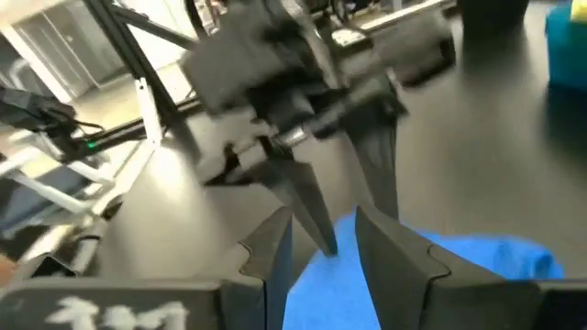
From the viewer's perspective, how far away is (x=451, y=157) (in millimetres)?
272

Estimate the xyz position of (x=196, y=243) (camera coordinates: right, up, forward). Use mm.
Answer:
(-98, -76, 295)

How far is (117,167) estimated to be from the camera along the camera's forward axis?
5.703 ft

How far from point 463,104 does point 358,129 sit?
0.230 meters

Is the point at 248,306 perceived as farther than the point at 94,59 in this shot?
No

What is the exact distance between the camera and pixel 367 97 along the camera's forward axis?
16.1cm

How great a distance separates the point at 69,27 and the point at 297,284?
5.755 meters

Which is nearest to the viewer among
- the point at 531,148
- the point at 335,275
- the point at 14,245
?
the point at 335,275

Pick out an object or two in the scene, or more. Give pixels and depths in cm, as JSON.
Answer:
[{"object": "towel", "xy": [495, 254], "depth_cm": 16.5}]

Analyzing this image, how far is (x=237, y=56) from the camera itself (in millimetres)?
139

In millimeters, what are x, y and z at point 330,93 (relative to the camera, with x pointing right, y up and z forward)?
(21, 44, 177)

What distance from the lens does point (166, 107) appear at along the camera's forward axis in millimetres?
621

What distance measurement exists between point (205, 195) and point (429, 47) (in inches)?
11.53

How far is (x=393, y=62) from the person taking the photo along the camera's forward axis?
0.149 m

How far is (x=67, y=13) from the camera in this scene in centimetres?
430.0

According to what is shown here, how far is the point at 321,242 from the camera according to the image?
0.638 ft

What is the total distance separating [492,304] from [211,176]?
18.3 cm

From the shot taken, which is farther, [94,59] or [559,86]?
[94,59]
